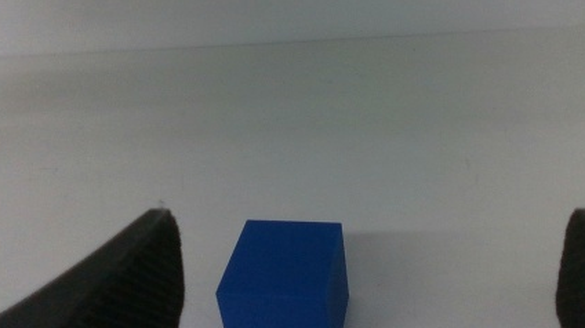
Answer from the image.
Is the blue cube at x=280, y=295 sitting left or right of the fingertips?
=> Easy: left.
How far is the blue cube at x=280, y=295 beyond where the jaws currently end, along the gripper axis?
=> Around 5.0 inches to go.
